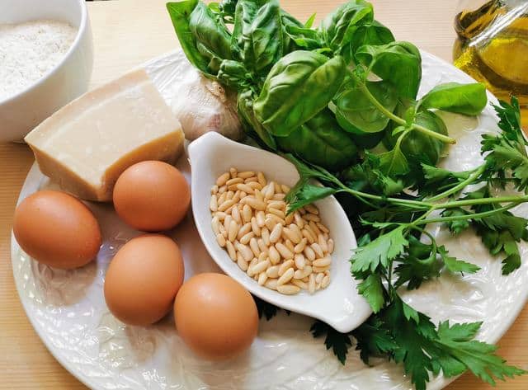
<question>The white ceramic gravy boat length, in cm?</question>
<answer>14.9 cm or so.</answer>
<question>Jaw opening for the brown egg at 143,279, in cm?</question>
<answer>I'd put it at 4.1 cm.</answer>
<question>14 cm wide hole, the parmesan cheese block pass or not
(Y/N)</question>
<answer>Y.</answer>
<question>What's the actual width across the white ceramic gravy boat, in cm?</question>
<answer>Probably around 7.8 cm.</answer>
